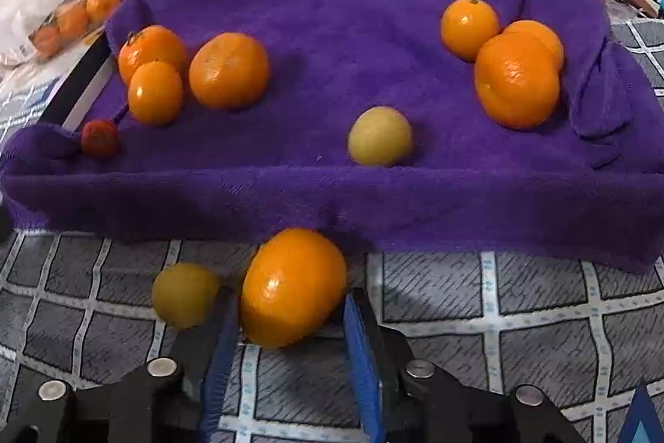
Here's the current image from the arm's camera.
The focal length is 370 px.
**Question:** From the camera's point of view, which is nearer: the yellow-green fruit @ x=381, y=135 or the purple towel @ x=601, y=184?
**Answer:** purple towel

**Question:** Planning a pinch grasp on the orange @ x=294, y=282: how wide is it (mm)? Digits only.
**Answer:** 40

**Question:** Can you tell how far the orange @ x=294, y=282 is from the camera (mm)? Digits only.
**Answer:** 106

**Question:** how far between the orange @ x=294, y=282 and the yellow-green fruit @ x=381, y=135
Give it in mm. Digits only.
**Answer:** 65

